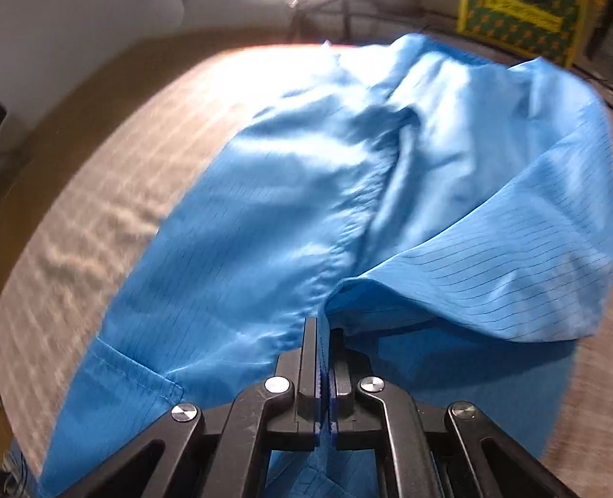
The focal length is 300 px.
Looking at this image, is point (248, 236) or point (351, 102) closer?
point (248, 236)

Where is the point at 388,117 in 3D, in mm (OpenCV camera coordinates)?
(68, -110, 225)

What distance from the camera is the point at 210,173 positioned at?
0.748 ft

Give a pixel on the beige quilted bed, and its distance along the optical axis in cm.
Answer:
(87, 201), 29.5 cm

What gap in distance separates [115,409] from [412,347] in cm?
18.2

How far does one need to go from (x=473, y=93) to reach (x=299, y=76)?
19.7cm

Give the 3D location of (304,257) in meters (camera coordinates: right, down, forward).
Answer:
(-0.001, 0.005, 0.175)

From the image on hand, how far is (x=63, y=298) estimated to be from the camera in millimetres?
221

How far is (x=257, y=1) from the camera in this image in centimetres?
120.2

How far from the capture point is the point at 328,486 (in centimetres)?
10.5

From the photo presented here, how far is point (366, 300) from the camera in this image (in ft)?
0.40

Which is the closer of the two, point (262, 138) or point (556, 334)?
point (556, 334)

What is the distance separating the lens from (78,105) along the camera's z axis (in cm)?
135.7

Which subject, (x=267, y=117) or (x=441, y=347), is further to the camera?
(x=267, y=117)

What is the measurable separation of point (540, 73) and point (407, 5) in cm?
66.8

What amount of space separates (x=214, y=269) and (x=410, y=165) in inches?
5.91

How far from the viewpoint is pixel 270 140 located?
237 mm

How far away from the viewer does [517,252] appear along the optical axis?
0.438 feet
